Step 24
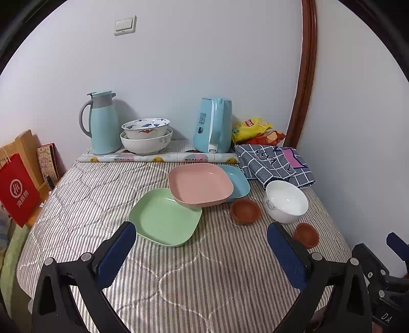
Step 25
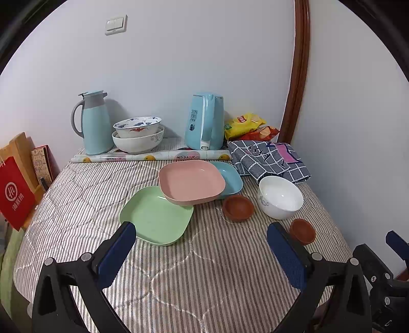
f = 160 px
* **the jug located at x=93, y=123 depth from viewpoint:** 0.441 meters.
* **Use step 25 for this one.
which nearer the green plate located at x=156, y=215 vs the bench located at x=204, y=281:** The bench.
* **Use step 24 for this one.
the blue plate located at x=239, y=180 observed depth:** 0.448 meters.
